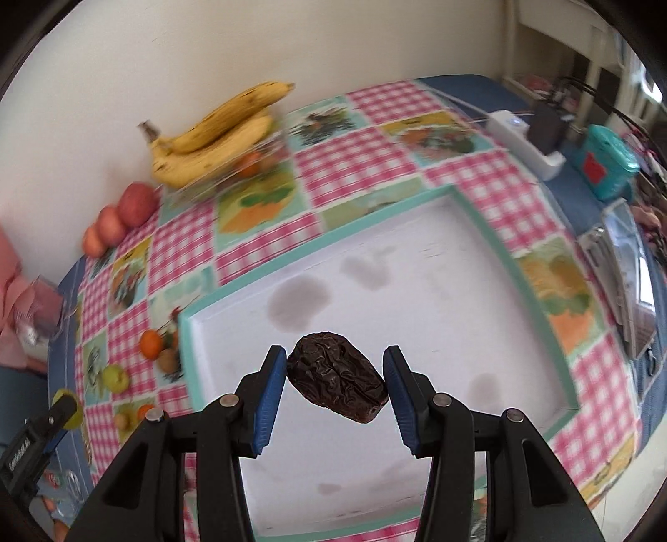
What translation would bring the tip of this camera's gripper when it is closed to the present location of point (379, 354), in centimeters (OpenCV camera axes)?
(3.6, 1.7, 6.6)

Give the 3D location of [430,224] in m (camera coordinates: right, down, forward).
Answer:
(0.093, -0.059, 0.226)

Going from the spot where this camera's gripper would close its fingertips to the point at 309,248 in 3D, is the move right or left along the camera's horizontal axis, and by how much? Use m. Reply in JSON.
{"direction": "left", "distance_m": 0.021}

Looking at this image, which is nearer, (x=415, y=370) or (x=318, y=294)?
(x=415, y=370)

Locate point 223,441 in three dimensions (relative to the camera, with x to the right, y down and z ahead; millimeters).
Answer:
(-30, 42, 56)

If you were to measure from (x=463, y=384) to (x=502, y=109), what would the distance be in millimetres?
428

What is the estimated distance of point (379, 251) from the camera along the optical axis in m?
0.228

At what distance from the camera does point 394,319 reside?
0.202 meters

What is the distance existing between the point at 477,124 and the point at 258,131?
30.7cm

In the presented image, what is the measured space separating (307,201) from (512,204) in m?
0.225

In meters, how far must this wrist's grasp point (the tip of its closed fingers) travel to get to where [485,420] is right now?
0.081

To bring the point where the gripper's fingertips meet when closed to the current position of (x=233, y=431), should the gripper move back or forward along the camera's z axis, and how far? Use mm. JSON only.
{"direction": "back", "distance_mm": 65}

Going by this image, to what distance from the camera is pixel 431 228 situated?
22.4cm

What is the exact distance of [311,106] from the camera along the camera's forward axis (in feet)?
1.173

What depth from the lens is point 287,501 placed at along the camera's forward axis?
6.34 inches

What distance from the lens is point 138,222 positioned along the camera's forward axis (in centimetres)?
33.9

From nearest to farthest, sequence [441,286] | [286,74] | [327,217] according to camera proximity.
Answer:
1. [441,286]
2. [327,217]
3. [286,74]

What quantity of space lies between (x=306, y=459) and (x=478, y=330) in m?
0.176

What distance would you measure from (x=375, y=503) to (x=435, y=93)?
1.778 ft

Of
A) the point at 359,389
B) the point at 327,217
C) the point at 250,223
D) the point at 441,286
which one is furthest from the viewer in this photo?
the point at 250,223

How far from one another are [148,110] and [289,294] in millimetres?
400

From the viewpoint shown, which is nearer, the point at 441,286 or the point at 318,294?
the point at 441,286

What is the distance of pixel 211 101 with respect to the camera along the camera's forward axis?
11.90 inches

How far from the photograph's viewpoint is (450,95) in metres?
0.304

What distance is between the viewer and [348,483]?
16.0cm

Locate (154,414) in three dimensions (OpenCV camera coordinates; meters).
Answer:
(-0.058, 0.042, 0.061)

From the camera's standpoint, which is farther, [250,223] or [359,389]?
[250,223]
